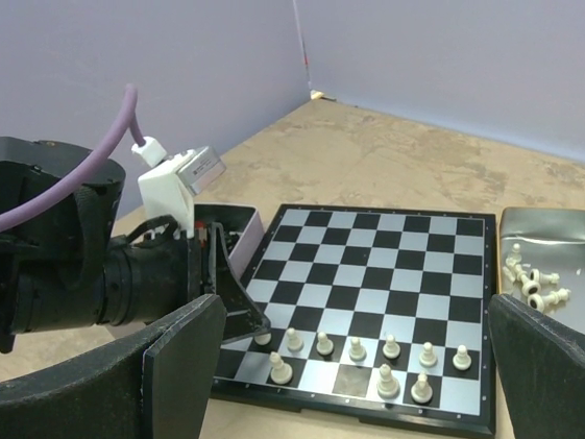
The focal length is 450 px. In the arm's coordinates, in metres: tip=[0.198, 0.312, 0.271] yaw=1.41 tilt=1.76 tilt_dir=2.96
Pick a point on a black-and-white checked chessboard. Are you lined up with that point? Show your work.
Black-and-white checked chessboard: pixel (368, 273)
Going straight down, the gripper lands: below the picture
Gap right in the picture ≈ -0.015 m
Gap up in the picture ≈ 0.265 m
Picture right, in the arm's axes = (cos(yaw), sin(yaw)) = (cos(1.41), sin(1.41)) = (0.160, 0.987)
Picture up, in the arm's axes = (-sin(yaw), cos(yaw)) = (-0.987, 0.160)
Move = gap right · picture right + gap up · picture up = -0.015 · (0.160, 0.987) + 0.265 · (-0.987, 0.160) = (-0.264, 0.028) m
Goal = tip + move = (0.198, 0.312) + (-0.264, 0.028) = (-0.066, 0.340) m
Distance to move = √((-0.264)² + 0.028²) = 0.265 m
Lined up (within 0.02 m)? 0.265 ≥ 0.02, so no
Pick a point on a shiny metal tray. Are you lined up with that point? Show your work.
Shiny metal tray: pixel (567, 240)
Going straight down, the gripper lands: below the picture
Gap right in the picture ≈ 0.216 m
Gap up in the picture ≈ 0.305 m
Picture right, in the arm's axes = (cos(yaw), sin(yaw)) = (cos(1.41), sin(1.41)) = (0.160, 0.987)
Picture up, in the arm's axes = (-sin(yaw), cos(yaw)) = (-0.987, 0.160)
Move = gap right · picture right + gap up · picture up = 0.216 · (0.160, 0.987) + 0.305 · (-0.987, 0.160) = (-0.266, 0.262) m
Goal = tip + move = (0.198, 0.312) + (-0.266, 0.262) = (-0.068, 0.574) m
Distance to move = √((-0.266)² + 0.262²) = 0.373 m
Lined up (within 0.02 m)? 0.373 ≥ 0.02, so no
